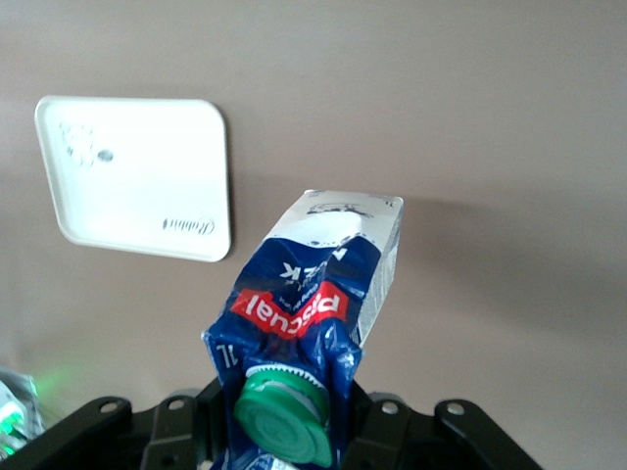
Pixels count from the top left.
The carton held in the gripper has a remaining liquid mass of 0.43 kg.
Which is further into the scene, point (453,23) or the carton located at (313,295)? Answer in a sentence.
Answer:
When point (453,23) and the carton located at (313,295) are compared by camera distance, the farther is point (453,23).
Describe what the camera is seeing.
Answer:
A blue and white carton with a red label is between the black jaws of a gripper, above a plain greyish surface. A white rounded rectangular tray or plate lies to the left, and something glowing green shows at the lower left edge.
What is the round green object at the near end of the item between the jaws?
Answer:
A screw cap
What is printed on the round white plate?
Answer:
The plate isn't round; it's rectangular with rounded corners, and has small dark lettering and a faint drawing.
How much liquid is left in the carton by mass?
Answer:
The carton has 0.43 kg of liquid left.
